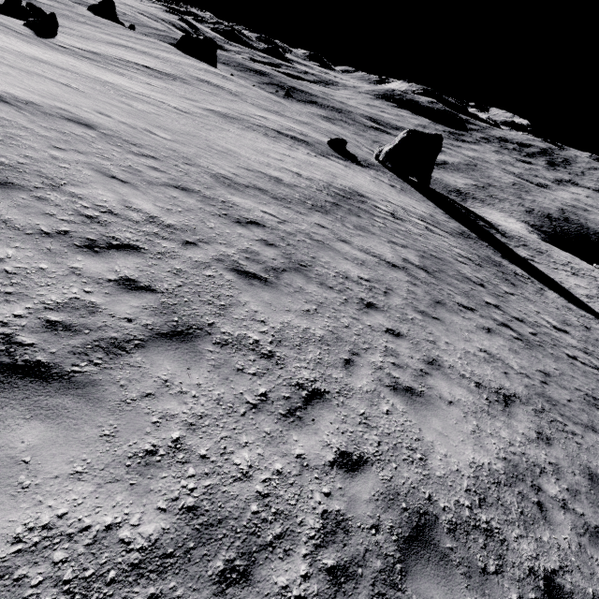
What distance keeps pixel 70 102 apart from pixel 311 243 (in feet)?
33.3

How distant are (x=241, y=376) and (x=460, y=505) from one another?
12.5 ft

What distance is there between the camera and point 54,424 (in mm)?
2812

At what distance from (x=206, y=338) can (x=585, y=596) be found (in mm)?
6719

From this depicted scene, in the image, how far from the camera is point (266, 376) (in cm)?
459

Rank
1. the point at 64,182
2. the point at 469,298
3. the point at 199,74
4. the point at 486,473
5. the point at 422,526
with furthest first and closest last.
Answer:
1. the point at 199,74
2. the point at 469,298
3. the point at 64,182
4. the point at 486,473
5. the point at 422,526

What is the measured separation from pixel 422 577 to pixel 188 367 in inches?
149

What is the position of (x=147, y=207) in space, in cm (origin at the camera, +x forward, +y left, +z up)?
(678, 344, 209)

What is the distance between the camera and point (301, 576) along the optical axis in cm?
290

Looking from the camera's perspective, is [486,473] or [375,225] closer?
[486,473]

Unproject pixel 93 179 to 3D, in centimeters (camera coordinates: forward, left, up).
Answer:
(663, 457, 266)

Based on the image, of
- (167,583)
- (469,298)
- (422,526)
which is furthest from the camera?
(469,298)

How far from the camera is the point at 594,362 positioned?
1398cm

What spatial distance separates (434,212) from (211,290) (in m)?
29.7

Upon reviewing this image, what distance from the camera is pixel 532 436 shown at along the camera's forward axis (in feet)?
22.5

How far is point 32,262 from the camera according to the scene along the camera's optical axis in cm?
411

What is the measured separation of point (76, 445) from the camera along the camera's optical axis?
9.10 feet

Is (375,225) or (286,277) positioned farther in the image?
(375,225)

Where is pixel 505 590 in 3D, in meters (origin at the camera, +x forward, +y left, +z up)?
(3.85, -2.66, -3.74)

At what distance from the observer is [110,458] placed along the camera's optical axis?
9.29 ft

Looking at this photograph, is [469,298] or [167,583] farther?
[469,298]

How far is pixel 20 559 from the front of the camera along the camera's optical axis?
211cm

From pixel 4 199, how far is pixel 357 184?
21977 millimetres
